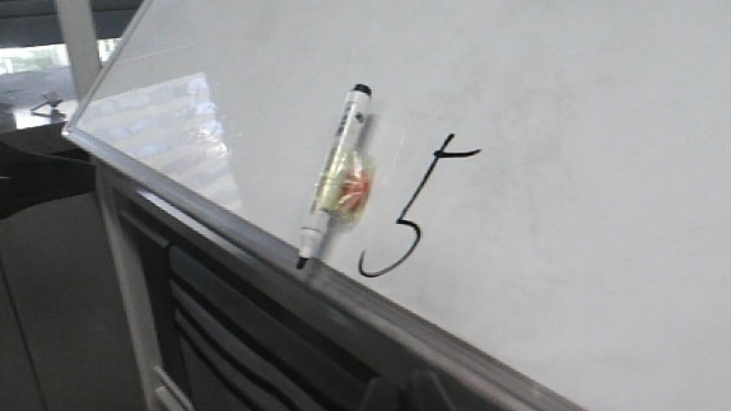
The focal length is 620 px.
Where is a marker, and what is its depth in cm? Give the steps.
Position in the image: (358, 98)
Edge pixels: (304, 265), (365, 86)
Size in pixels = sqrt((365 - 304)^2 + (265 - 86)^2) = 189 px
True size: about 12.6 cm
Distance from the camera = focal length * true size / size in pixels = 620 * 12.6 / 189 = 41.3 cm
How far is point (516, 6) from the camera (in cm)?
38.7
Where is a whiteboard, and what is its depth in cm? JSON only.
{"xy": [617, 248], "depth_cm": 28.5}
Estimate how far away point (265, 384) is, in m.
0.612
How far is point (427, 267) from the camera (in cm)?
35.0
